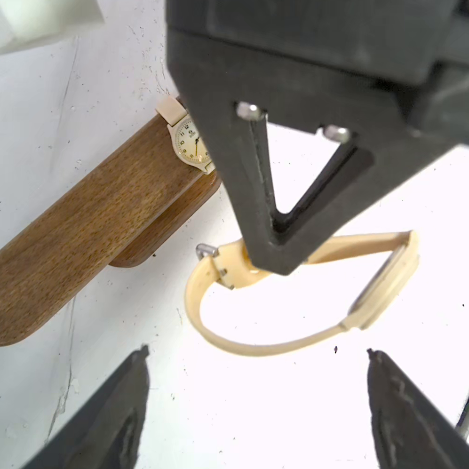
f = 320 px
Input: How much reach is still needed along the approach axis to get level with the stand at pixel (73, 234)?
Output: 10.5 cm
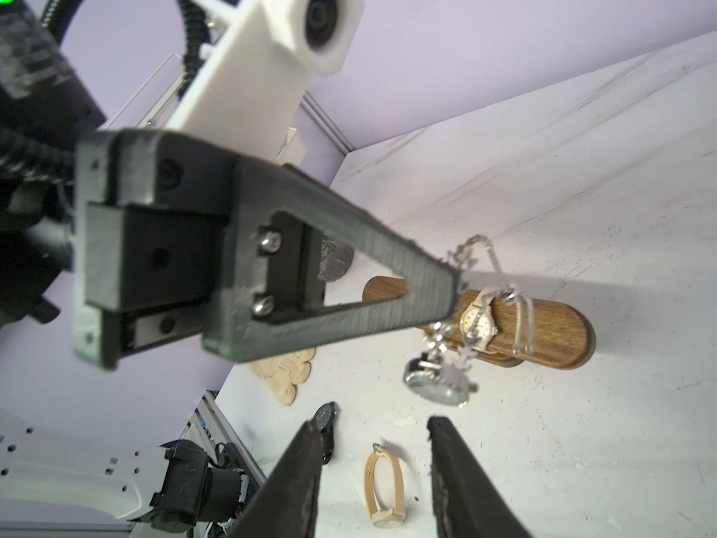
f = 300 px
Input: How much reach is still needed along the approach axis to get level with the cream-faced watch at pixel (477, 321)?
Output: 16.4 cm
